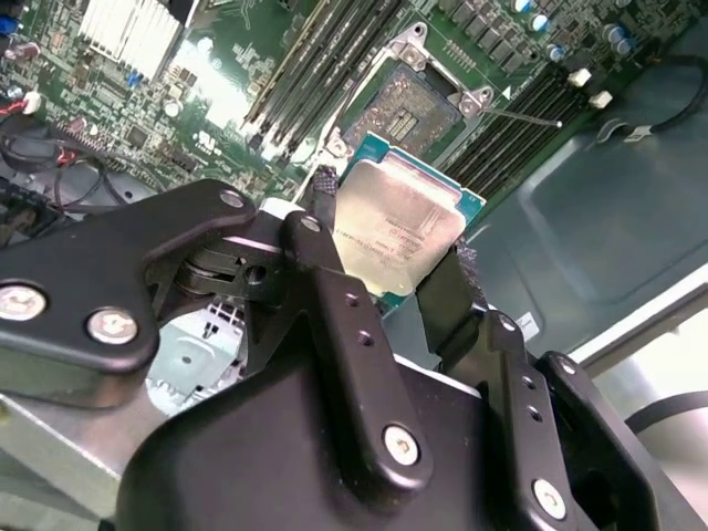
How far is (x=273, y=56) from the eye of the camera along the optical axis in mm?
258

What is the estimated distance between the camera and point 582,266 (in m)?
0.22

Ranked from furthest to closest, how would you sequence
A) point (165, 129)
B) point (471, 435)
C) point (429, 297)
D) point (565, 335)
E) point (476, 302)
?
point (165, 129) → point (565, 335) → point (429, 297) → point (476, 302) → point (471, 435)

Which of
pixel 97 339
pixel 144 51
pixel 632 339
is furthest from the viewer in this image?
pixel 144 51

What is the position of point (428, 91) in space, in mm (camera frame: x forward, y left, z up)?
(264, -46, 104)

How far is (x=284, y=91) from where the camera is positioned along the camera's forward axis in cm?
26.6

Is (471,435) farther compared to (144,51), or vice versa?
(144,51)

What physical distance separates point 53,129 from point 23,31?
0.186ft

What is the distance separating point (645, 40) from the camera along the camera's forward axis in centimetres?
24.9

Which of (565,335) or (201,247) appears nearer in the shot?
(201,247)

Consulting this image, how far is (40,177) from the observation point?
29.2 centimetres

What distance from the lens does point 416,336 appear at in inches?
12.19

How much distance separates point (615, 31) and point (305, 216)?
0.23 meters

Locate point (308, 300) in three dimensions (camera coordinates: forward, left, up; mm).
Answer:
(87, 9, -7)

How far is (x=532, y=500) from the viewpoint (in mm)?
65

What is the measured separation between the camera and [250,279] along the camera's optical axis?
0.11 m

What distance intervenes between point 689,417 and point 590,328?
183mm

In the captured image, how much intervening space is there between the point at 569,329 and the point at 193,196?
0.593ft

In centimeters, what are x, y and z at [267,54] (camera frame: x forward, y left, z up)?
(25.8, 5.0, 12.3)

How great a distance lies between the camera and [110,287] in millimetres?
66

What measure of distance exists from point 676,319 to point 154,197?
190mm

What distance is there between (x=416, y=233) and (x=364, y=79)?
0.16 meters

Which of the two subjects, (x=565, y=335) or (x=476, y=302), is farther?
(x=565, y=335)
